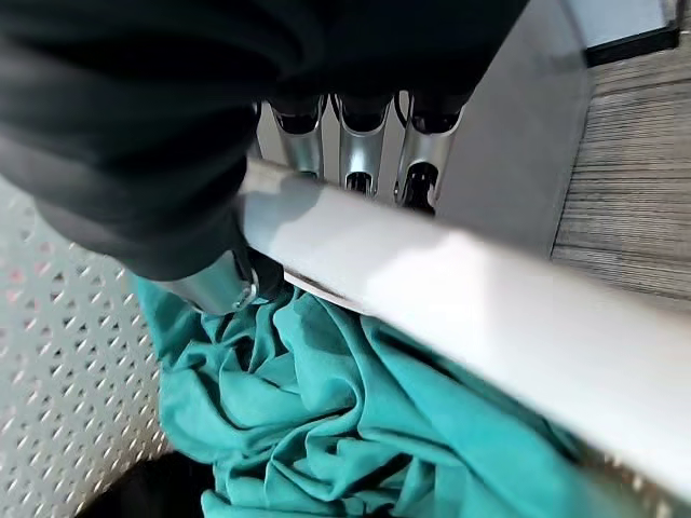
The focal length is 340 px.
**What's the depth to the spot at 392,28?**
Around 70 mm.

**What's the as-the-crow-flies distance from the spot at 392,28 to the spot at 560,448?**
Best guess: 119 mm.

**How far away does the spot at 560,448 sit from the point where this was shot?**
That's 99 mm.

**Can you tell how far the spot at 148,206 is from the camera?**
Close to 63 mm.

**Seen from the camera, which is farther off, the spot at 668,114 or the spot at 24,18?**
The spot at 668,114, I'd say.

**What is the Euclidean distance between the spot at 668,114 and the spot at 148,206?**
About 895 mm apart.

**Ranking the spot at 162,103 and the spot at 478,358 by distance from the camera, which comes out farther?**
The spot at 478,358 is further away.

